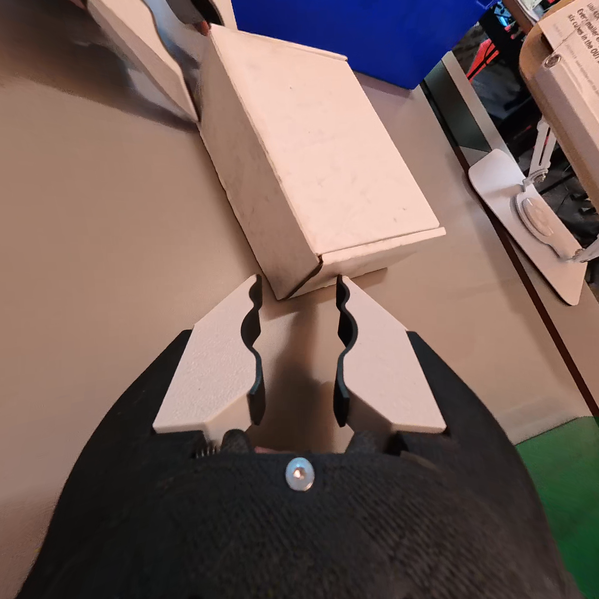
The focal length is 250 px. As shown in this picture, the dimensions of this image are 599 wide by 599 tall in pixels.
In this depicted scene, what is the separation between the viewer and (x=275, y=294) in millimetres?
159

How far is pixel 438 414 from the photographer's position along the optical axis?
0.065m

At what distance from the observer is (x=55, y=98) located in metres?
0.146

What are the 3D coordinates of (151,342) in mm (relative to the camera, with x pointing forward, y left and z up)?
(126, 74, -21)

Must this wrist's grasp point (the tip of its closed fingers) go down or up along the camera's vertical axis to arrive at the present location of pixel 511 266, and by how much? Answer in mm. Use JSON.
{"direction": "up", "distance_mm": 25}

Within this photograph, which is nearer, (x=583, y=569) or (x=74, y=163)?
(x=583, y=569)

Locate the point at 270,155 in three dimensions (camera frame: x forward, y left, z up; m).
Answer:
(0.126, 0.014, 0.073)

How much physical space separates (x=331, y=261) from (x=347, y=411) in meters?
0.068

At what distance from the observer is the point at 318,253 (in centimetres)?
11.7

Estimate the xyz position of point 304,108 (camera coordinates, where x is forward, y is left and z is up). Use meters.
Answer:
(0.149, -0.003, 0.113)

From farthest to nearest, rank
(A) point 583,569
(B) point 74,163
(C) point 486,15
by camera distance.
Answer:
(C) point 486,15
(B) point 74,163
(A) point 583,569

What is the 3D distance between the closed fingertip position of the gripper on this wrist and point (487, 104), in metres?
3.126

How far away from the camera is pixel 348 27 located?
0.832 feet

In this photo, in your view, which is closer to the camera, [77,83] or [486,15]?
[77,83]

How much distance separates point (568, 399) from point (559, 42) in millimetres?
357

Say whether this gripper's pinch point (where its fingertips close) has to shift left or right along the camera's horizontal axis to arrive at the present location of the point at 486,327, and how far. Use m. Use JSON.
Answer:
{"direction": "right", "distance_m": 0.178}

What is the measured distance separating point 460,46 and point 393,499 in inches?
114.55

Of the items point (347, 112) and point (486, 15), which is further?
point (486, 15)

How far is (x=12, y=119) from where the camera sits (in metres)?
0.133

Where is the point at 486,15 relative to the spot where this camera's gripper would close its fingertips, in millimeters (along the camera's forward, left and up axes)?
(1192, -1001, 1506)

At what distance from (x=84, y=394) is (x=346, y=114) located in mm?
212

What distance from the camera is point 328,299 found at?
17.8 cm

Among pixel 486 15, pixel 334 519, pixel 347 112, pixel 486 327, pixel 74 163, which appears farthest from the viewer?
pixel 486 15

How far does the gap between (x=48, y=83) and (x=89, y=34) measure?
5.7cm

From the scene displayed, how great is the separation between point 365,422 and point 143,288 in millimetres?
125

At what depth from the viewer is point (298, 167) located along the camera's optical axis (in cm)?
13.1

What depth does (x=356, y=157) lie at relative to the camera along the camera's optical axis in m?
0.153
